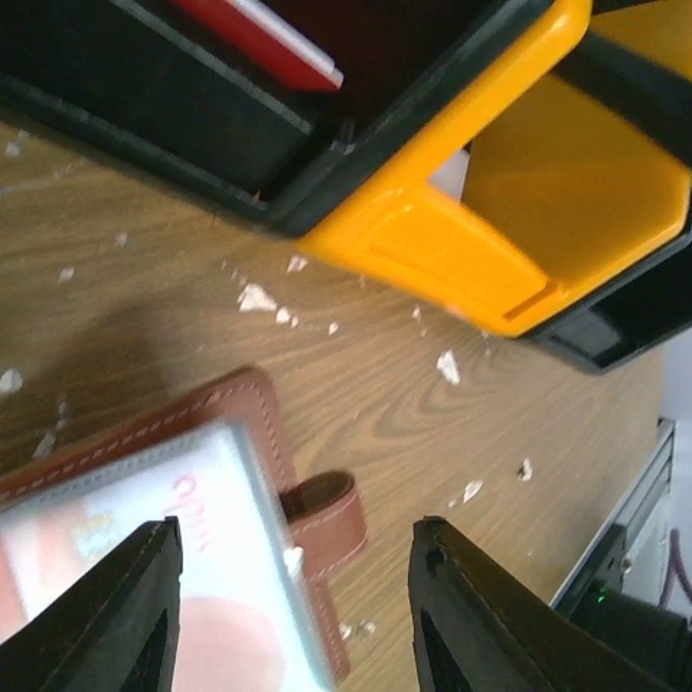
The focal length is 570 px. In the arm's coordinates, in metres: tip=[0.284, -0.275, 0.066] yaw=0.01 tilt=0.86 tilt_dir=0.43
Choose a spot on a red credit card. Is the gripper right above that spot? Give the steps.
Red credit card: pixel (245, 25)
Going straight down, the gripper lands at: (172, 499)
Offset right in the image ~ -0.006 m (measured in the arm's xy plane; from this camera angle, the point appears right of the landing spot)
Offset up in the image ~ 0.083 m
Image right, in the arm's axes = (cos(yaw), sin(yaw)) = (cos(0.01), sin(0.01)) = (1.000, 0.010)
Image up, in the arm's axes = (-sin(yaw), cos(yaw)) = (-0.010, 1.000)
Move = offset right * image right + offset up * image up = -0.006 * (1.000, 0.010) + 0.083 * (-0.010, 1.000) = (-0.007, 0.083) m
Goal = tip + move = (0.284, -0.275) + (-0.007, 0.083) = (0.277, -0.192) m
Length of the move = sqrt((-0.007)**2 + 0.083**2) = 0.083 m
Lined up (within 0.02 m)? 0.083 >= 0.02, so no
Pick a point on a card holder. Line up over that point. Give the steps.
Card holder: pixel (323, 508)
Going straight down, the gripper lands at: (172, 499)
Offset right in the image ~ 0.040 m
Offset up in the image ~ -0.011 m
Image right, in the arm's axes = (cos(yaw), sin(yaw)) = (cos(0.01), sin(0.01)) = (1.000, 0.010)
Image up, in the arm's axes = (-sin(yaw), cos(yaw)) = (-0.010, 1.000)
Move = offset right * image right + offset up * image up = 0.040 * (1.000, 0.010) + (-0.011) * (-0.010, 1.000) = (0.040, -0.011) m
Goal = tip + move = (0.284, -0.275) + (0.040, -0.011) = (0.324, -0.286) m
Length of the move = sqrt(0.040**2 + (-0.011)**2) = 0.041 m
Lined up before the move (within 0.02 m)? 0.041 >= 0.02, so no
